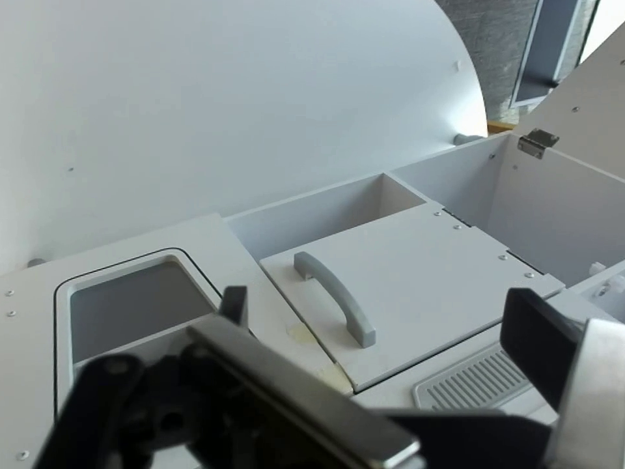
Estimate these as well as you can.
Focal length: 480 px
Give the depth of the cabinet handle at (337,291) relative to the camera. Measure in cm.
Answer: About 42.1 cm.
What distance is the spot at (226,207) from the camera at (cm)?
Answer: 64.8 cm or so.
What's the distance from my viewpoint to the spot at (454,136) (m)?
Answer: The camera is 0.796 m from the spot at (454,136).
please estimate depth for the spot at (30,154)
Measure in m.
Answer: Depth: 0.493 m.
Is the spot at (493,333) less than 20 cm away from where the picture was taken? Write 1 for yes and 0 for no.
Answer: 0
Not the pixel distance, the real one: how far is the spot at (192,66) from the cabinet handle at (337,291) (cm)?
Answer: Close to 30.6 cm.
